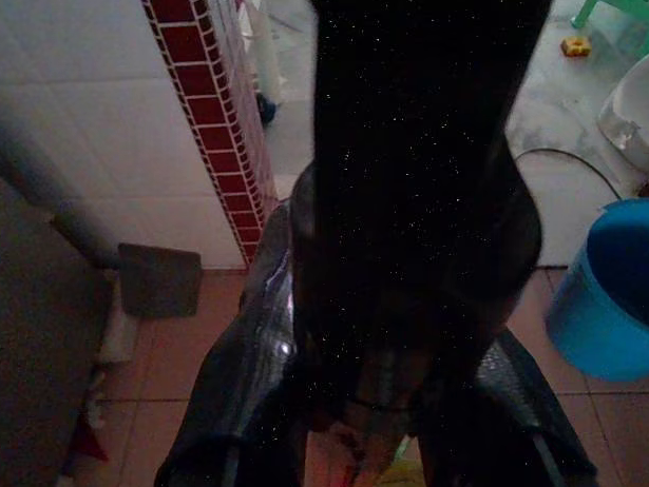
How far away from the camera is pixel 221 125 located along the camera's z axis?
0.617 meters

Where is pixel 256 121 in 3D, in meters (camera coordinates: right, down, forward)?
(-0.121, -0.219, 0.770)

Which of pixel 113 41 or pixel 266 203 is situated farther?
pixel 266 203

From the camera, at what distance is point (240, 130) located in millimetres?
636

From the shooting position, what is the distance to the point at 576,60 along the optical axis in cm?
131.1

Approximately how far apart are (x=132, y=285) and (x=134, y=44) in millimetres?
513

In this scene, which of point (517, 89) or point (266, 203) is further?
point (266, 203)

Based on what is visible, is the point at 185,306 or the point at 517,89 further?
the point at 185,306

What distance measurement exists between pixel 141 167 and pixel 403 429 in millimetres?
729

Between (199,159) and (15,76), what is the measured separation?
0.258 m

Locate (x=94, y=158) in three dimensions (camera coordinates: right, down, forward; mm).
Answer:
(-375, -139, 699)

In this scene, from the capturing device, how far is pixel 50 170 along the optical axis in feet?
2.390

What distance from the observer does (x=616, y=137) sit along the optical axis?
1083 millimetres

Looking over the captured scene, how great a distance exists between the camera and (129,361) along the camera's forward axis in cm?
86.7

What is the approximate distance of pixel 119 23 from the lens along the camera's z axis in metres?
0.507

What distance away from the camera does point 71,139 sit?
666 mm

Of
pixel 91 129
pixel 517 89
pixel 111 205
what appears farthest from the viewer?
pixel 111 205

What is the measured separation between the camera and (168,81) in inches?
22.37

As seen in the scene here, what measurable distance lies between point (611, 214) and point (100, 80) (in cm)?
82.7

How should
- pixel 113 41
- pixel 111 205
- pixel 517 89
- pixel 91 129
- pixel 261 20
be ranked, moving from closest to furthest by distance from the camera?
pixel 517 89
pixel 113 41
pixel 91 129
pixel 111 205
pixel 261 20

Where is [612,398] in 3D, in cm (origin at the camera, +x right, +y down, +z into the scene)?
(53.6, 29.0, 79.6)

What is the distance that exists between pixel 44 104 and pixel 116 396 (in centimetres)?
54.3

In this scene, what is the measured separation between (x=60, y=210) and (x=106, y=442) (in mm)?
445
